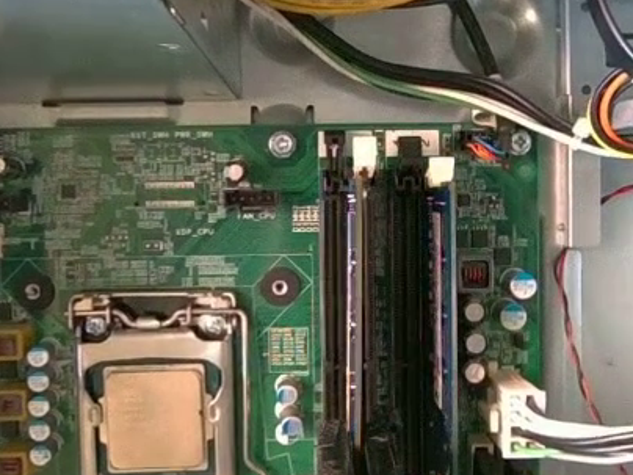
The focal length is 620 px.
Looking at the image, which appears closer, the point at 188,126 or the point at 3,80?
the point at 3,80

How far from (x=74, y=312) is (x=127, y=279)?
0.02 meters

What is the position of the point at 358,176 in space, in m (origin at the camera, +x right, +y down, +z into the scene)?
(0.012, -0.017, 0.176)

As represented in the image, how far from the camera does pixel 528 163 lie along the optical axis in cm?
19.2

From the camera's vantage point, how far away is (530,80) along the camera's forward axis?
0.657 feet

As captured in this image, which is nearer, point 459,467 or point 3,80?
point 3,80

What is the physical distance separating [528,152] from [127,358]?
0.14m

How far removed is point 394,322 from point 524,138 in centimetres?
6.9

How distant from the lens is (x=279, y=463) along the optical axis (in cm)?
19.6

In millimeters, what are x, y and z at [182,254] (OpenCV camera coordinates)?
(-41, 5, 191)

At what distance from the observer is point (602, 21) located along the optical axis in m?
0.13

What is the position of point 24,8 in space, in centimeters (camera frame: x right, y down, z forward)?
(-4.5, -3.5, 9.3)

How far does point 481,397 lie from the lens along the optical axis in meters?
0.19

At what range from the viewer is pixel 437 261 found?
17.0 centimetres

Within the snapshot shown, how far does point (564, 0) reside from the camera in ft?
0.64

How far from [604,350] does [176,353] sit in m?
0.14

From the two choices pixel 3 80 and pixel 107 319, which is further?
pixel 107 319

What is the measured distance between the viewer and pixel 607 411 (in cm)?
21.5

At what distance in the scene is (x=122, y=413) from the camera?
0.19m

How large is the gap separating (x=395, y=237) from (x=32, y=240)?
111mm

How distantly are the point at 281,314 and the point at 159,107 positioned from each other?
0.07 metres
